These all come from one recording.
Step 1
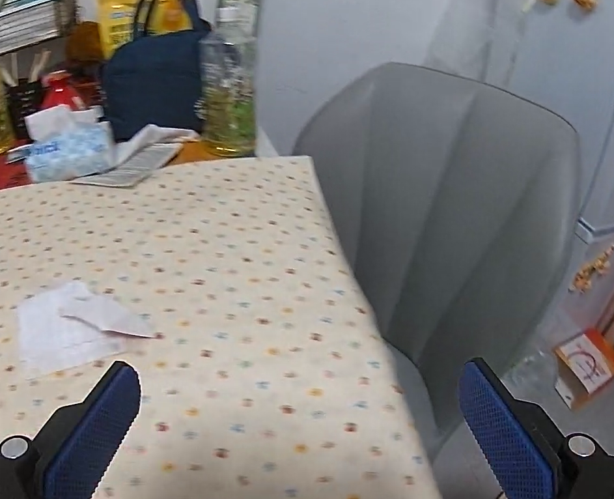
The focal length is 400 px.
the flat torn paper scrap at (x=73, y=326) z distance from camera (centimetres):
30.2
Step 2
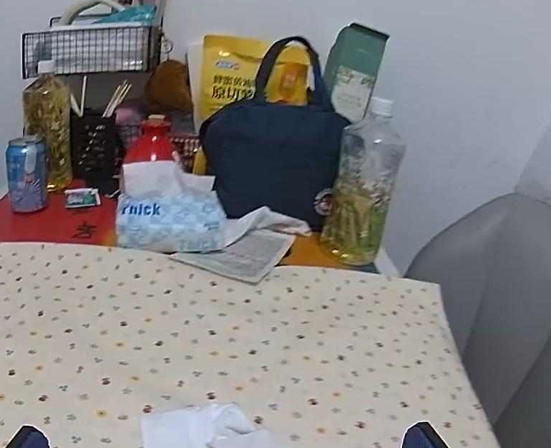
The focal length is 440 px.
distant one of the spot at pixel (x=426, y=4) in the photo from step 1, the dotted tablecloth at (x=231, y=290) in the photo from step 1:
spot at pixel (x=426, y=4) in the photo from step 1
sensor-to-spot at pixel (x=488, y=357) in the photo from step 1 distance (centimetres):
49.8
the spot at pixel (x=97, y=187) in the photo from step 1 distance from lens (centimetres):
50.9
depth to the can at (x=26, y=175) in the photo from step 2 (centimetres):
59.4
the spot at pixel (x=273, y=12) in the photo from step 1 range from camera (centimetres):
87.4
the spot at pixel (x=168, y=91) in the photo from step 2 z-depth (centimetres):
85.1
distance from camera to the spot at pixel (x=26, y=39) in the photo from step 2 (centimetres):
70.5
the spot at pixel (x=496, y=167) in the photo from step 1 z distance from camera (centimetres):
52.1
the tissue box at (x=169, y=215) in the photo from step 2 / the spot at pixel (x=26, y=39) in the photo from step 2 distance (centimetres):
51.4
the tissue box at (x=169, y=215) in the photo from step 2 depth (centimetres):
54.6
